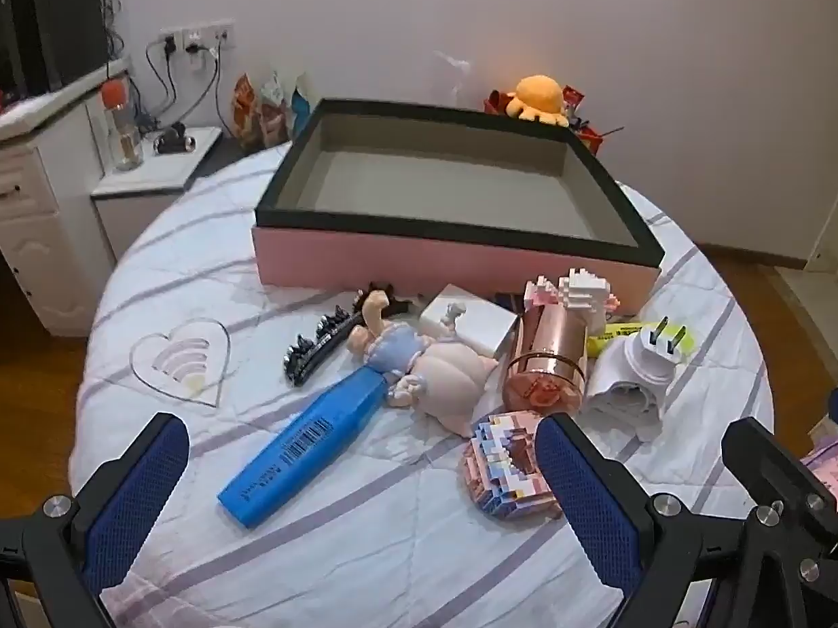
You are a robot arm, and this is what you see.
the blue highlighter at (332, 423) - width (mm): 26
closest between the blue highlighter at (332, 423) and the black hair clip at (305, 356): blue highlighter
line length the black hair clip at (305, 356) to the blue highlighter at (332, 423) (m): 0.047
